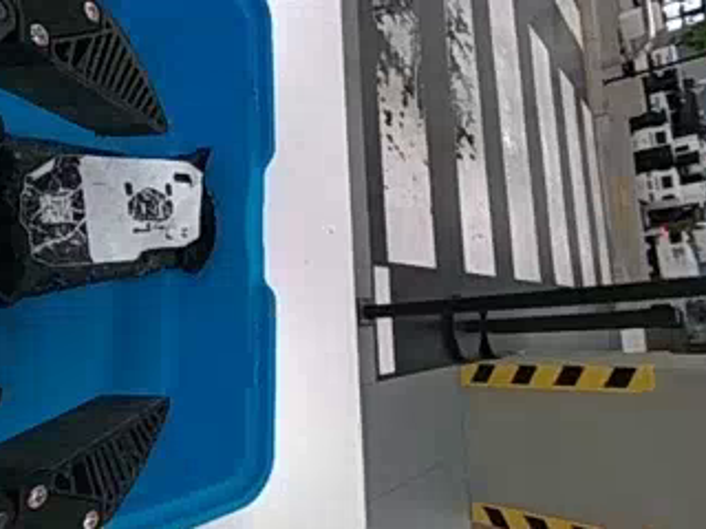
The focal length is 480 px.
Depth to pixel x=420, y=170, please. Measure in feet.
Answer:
7ft.
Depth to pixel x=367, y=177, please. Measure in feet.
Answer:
6ft.
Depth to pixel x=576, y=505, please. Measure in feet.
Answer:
6ft.
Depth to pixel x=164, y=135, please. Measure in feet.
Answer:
1ft.
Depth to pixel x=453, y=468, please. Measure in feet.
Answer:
7ft.
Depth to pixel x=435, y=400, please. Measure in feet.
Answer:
7ft.
